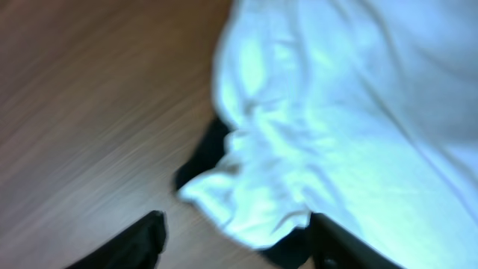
State the lateral offset of the crumpled white T-shirt located at x=351, y=112 with respect to the gripper tips. Roughly is fine.
right: 0.10 m
Still short of the crumpled white T-shirt located at x=351, y=112 after the jaws advance 0.3 m straight ahead?
no
